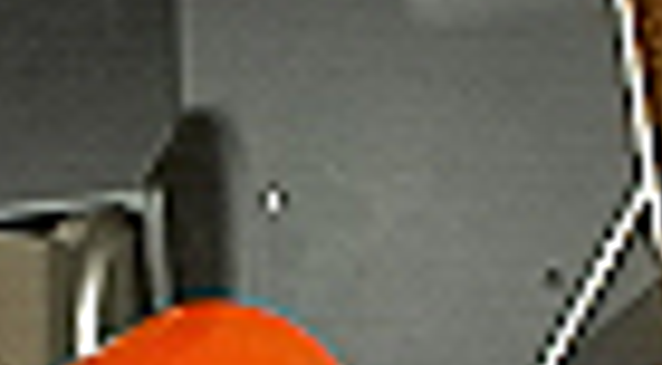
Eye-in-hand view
- What depth does the camera see point (292,24) at? Use a full sentence.
- The picture puts point (292,24) at a depth of 0.470m.
- Point (378,273) and point (81,81): which is further from the camera? Use a full sentence.
- Comparing how far point (378,273) and point (81,81) are from the camera, the farther is point (81,81).
- Which is farther away in this picture, point (43,43) or point (254,4)? Use a full sentence.
- For point (43,43) versus point (254,4), the deeper object is point (43,43).
- For this image, determine the depth of point (91,72). Use a full sentence.
- Relative to the camera, point (91,72) sits at a depth of 0.533m.
- Let me know the depth of point (503,340). Use a full sentence.
- The camera's distance to point (503,340) comes out to 0.417m.
